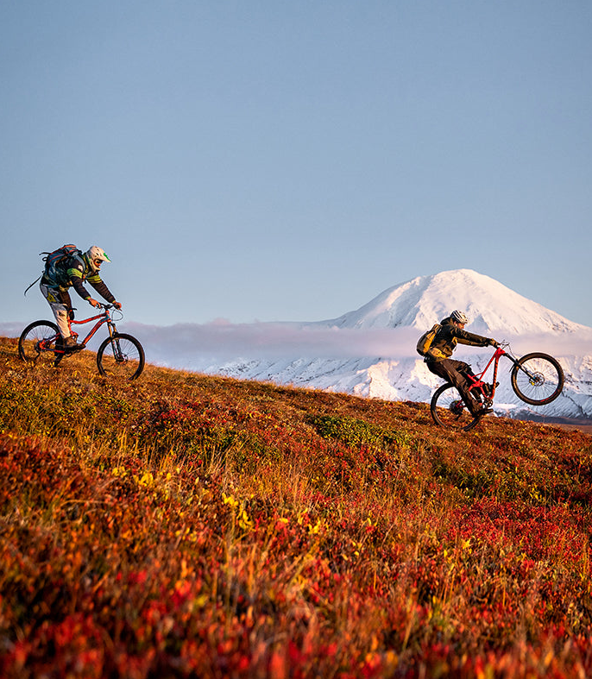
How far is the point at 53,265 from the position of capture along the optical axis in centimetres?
1544

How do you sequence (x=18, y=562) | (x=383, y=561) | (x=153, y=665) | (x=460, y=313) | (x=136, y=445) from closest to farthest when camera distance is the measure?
(x=153, y=665) < (x=18, y=562) < (x=383, y=561) < (x=136, y=445) < (x=460, y=313)

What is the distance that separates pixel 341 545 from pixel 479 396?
13.3 m

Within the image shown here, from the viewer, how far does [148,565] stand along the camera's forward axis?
10.2 feet

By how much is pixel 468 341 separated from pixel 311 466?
7.80m

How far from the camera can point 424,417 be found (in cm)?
1996

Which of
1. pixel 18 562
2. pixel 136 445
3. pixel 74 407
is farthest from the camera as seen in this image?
pixel 74 407

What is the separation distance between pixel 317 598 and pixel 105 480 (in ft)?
7.97

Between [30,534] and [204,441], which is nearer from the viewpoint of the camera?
[30,534]

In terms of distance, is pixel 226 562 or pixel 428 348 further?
pixel 428 348

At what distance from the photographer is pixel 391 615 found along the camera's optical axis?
129 inches

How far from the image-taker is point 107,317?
16119 millimetres

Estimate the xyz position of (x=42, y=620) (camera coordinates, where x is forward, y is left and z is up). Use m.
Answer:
(2.63, 1.30, -1.45)

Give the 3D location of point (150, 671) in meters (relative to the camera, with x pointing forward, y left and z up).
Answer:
(2.17, 0.62, -1.41)

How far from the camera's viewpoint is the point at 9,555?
9.49 ft

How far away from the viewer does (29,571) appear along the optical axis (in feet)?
9.47

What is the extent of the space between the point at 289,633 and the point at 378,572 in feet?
6.27

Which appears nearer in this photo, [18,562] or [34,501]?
[18,562]

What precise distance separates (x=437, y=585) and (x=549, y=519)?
5.96 metres

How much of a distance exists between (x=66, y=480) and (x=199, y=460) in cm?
485

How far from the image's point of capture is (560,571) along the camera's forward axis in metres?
5.80

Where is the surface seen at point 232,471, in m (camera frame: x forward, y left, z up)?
(8.45, 1.07, -2.23)

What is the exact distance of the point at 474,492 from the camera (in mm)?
10814
